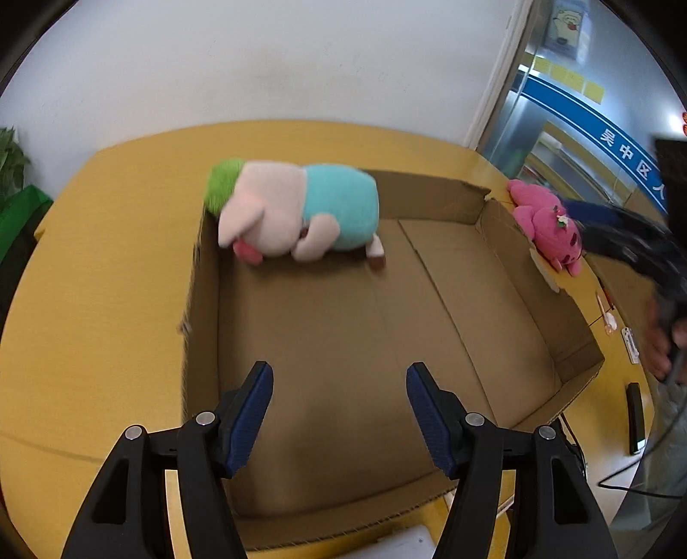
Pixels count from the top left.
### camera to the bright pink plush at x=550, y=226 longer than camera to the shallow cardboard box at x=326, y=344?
yes

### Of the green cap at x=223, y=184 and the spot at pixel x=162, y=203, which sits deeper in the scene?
spot at pixel x=162, y=203

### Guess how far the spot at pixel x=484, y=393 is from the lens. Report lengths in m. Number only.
0.24

